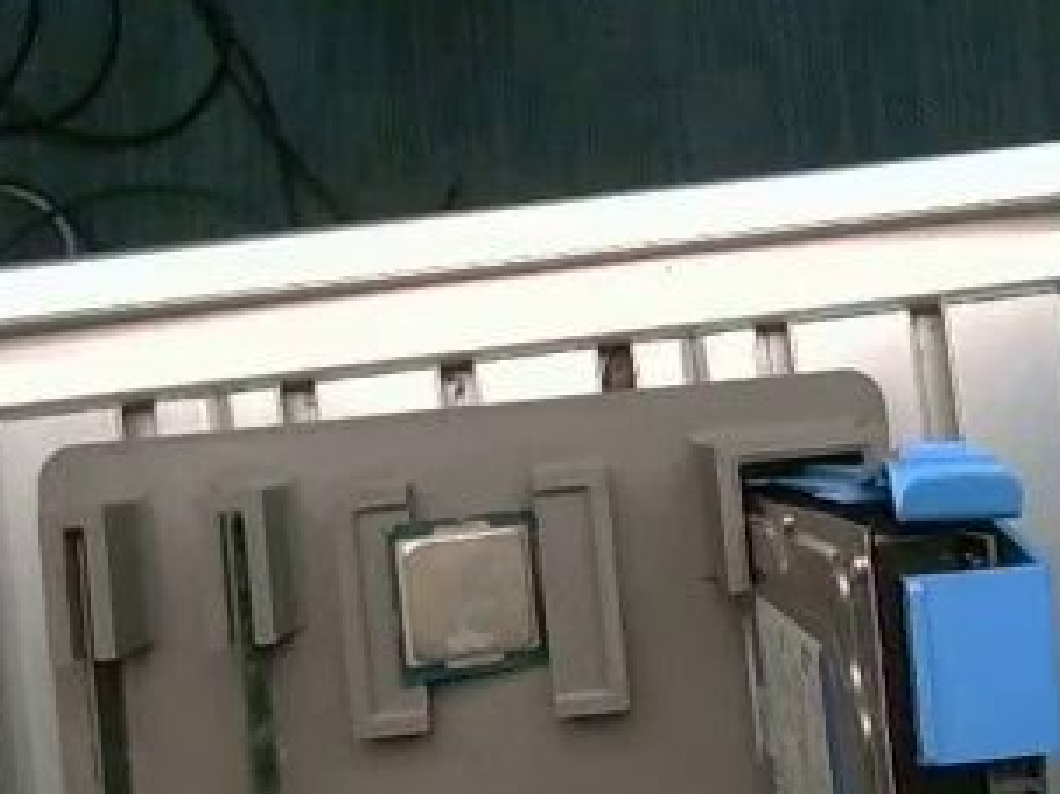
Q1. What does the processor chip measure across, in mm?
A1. ~34 mm

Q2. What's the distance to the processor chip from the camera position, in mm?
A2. ~328 mm

